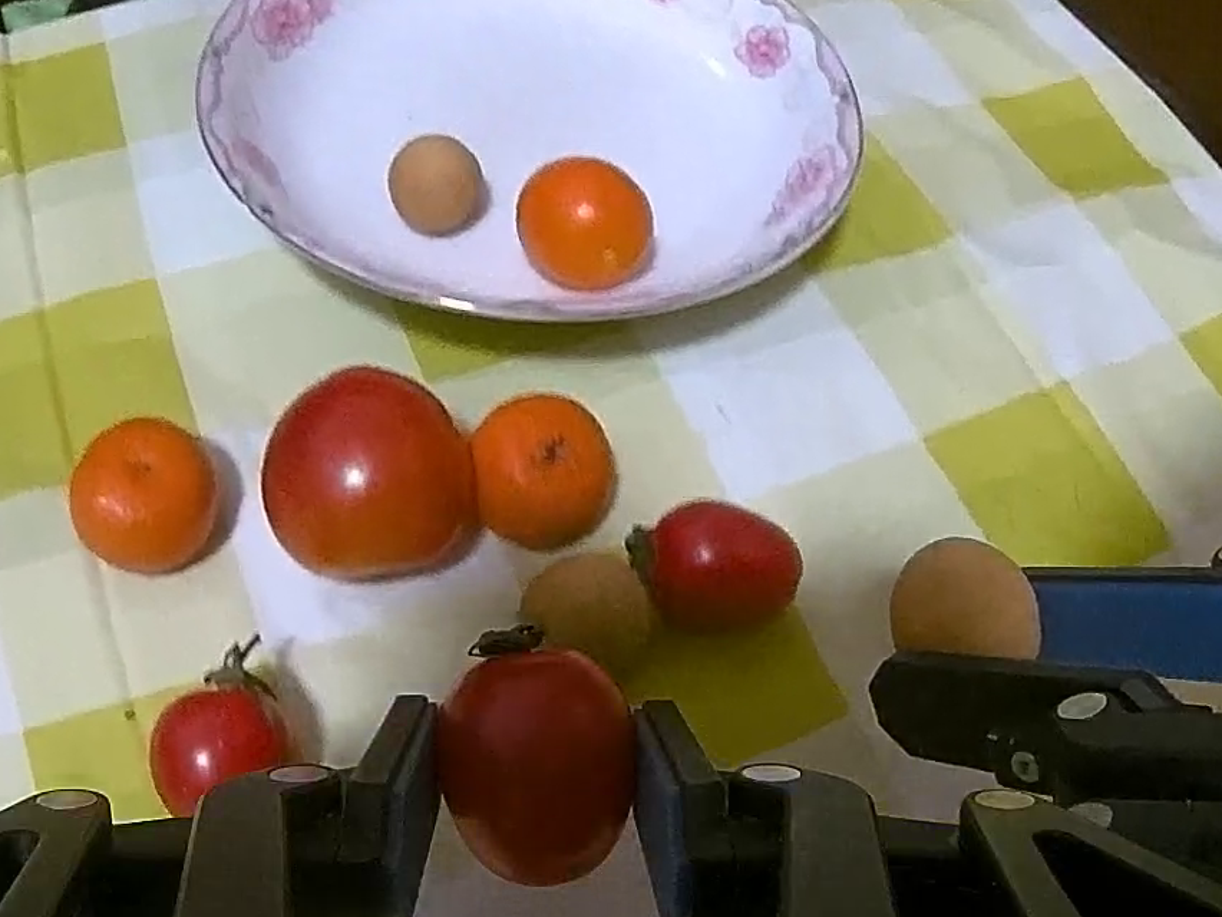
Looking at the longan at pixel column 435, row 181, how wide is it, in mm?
24
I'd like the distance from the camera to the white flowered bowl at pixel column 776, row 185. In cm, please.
28.5
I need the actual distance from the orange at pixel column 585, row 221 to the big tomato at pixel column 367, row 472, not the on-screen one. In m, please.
0.086
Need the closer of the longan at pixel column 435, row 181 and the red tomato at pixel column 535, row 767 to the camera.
red tomato
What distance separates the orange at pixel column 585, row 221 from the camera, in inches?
9.7
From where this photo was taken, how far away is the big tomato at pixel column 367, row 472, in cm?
20.4
